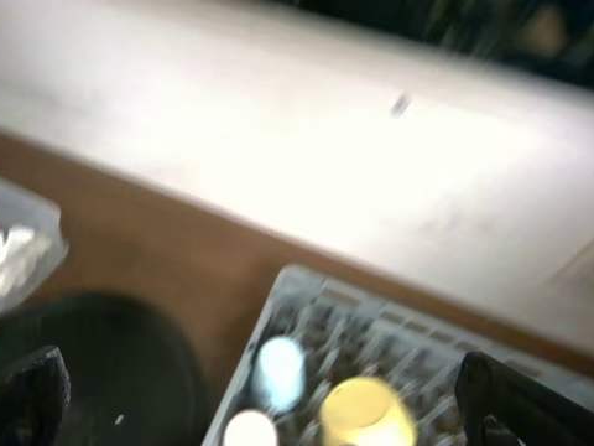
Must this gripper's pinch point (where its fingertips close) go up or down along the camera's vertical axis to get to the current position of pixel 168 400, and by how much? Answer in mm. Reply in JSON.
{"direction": "down", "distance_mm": 213}

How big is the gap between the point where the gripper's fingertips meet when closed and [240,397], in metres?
0.485

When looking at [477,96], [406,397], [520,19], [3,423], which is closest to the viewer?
[3,423]

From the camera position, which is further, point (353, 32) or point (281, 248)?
point (281, 248)

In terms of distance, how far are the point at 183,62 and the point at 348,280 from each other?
489mm

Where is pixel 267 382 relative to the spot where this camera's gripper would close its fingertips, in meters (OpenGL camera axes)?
(-0.028, -0.168, -0.415)

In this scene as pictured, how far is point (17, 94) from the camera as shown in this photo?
791mm

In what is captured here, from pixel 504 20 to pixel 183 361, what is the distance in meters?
0.623

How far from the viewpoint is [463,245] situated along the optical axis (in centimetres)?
71.7

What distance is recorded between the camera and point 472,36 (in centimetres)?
53.6

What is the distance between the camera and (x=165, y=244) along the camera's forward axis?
0.742m

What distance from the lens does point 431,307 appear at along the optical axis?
0.781 metres

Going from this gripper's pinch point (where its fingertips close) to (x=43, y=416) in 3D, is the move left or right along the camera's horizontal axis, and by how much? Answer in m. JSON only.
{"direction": "left", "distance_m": 0.045}

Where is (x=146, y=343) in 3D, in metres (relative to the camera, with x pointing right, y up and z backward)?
(-0.229, -0.184, -0.591)

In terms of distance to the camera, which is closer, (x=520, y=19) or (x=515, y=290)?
(x=520, y=19)

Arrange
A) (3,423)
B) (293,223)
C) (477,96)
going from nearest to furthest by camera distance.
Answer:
(3,423), (477,96), (293,223)

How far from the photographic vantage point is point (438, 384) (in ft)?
2.073

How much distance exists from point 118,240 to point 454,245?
0.605 meters

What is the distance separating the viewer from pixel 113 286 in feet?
2.141

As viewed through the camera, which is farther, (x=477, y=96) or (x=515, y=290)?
(x=515, y=290)

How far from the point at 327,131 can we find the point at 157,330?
413 mm

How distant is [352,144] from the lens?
655mm

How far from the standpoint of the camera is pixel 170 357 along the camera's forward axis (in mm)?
585

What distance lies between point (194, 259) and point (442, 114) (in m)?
0.475

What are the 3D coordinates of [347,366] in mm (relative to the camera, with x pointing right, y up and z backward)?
(76, -222, -635)

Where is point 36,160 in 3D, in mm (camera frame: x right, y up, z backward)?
(-571, 137, -823)

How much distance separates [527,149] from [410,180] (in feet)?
0.533
